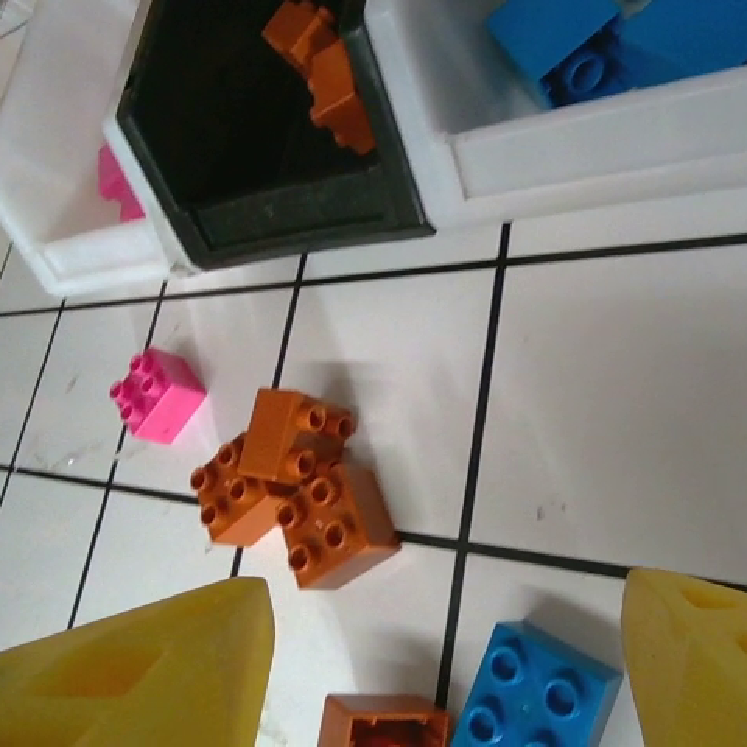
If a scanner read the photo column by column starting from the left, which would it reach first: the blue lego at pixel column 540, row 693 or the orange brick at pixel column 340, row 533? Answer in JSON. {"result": "the orange brick"}
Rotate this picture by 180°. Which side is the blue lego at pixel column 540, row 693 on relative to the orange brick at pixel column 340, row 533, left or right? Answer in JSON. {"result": "left"}
